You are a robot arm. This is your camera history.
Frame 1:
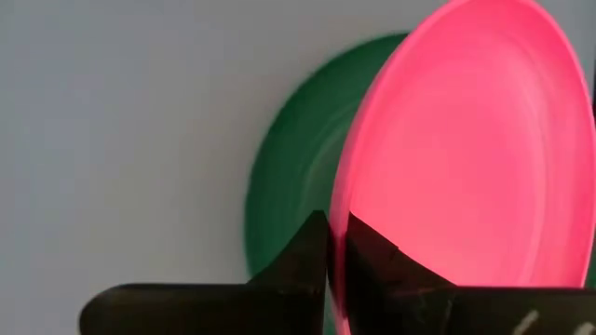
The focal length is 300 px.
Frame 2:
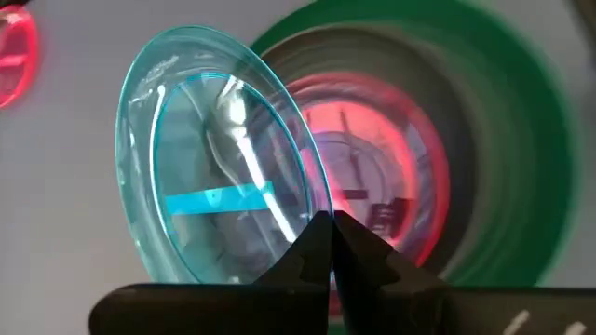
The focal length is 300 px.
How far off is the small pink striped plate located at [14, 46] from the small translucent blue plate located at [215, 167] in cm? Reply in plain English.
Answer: Estimated: 54.4 cm.
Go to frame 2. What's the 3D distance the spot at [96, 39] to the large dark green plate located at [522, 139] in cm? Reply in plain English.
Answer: roughly 48.2 cm
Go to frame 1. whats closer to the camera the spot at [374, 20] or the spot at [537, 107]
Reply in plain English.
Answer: It's the spot at [537, 107].
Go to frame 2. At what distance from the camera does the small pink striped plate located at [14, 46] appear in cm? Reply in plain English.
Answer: That's 46.5 cm.
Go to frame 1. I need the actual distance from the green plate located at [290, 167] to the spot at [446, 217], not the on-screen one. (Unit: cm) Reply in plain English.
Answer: About 10.6 cm.
